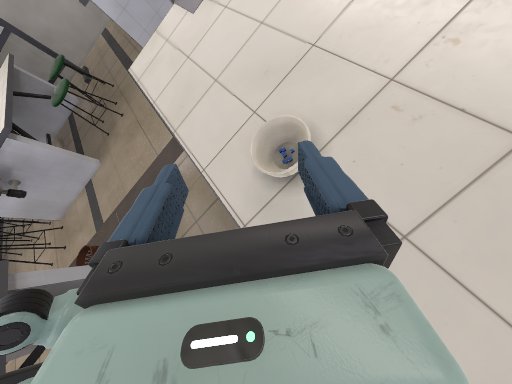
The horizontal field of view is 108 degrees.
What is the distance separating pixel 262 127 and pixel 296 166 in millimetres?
114

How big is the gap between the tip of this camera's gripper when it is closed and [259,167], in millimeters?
206

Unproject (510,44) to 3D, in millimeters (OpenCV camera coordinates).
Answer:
(383, -222, 279)

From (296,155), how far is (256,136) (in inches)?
3.60

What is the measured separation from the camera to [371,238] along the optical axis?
5.8 cm

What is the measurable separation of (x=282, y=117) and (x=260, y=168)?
10.7cm

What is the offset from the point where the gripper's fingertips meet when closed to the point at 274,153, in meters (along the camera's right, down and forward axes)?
(0.054, -0.065, 0.258)

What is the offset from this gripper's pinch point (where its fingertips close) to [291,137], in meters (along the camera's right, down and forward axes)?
(0.088, -0.095, 0.239)

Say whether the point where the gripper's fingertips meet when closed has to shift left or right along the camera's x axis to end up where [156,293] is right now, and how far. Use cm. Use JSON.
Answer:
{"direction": "left", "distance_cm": 1.7}

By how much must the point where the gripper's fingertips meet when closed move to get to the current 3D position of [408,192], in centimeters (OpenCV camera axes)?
(25.6, 2.1, 14.4)

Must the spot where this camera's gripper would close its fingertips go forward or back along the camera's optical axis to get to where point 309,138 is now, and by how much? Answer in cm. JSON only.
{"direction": "forward", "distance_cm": 17.1}

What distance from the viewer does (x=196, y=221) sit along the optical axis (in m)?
1.568

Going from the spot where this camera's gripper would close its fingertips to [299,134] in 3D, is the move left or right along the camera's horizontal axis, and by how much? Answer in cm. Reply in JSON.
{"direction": "right", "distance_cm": 10.0}

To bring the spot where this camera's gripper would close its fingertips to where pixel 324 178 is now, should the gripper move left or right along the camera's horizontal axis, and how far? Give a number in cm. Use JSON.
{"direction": "right", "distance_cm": 5.1}

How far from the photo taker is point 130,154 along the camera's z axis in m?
2.243

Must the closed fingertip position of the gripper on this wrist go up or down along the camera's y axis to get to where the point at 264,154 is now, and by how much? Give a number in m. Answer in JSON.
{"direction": "up", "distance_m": 0.061}

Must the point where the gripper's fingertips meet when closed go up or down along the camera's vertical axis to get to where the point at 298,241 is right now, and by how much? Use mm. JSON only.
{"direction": "down", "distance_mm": 36}

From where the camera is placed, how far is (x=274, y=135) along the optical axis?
0.397 m

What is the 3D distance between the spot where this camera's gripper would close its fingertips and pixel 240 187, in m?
0.287

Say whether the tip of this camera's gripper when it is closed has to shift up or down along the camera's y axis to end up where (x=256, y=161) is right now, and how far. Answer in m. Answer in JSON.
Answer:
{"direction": "up", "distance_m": 0.041}
